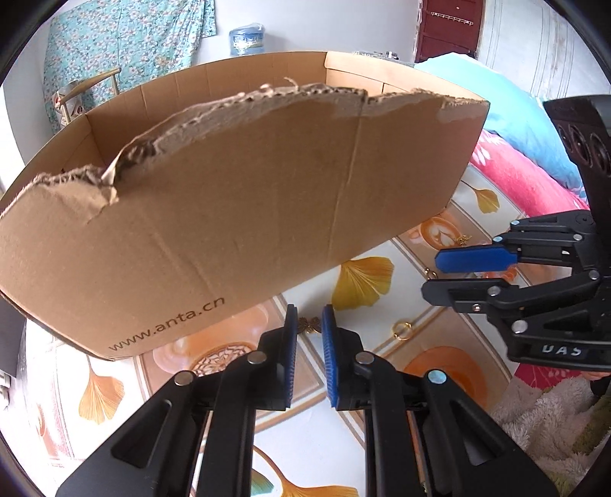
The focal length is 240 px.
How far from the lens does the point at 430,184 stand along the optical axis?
12.9 cm

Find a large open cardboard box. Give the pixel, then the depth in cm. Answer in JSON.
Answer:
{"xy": [244, 199], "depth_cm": 7.0}

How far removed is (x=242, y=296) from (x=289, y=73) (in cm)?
24.6

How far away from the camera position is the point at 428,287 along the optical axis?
12.1 cm

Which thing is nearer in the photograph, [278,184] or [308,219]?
[278,184]

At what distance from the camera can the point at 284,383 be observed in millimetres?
66

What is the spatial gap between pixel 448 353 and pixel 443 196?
0.375 ft

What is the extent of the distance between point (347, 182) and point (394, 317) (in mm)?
79

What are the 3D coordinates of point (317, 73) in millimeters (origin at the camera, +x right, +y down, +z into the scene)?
(14, -220, 219)

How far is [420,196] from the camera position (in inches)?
5.28

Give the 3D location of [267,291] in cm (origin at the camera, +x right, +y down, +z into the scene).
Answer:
(-2.0, 1.8, 12.2)

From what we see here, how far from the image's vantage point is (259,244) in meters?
0.091

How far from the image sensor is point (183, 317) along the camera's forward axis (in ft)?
0.324

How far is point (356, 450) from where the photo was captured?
80 millimetres

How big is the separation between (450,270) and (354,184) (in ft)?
0.324

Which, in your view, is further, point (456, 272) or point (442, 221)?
point (442, 221)

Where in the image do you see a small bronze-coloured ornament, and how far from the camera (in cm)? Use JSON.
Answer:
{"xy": [310, 325], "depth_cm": 12.1}

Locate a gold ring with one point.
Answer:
(401, 331)

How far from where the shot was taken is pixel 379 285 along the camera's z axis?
13.6cm

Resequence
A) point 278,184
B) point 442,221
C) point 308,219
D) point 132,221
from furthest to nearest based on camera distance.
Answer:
point 442,221 > point 308,219 > point 278,184 > point 132,221
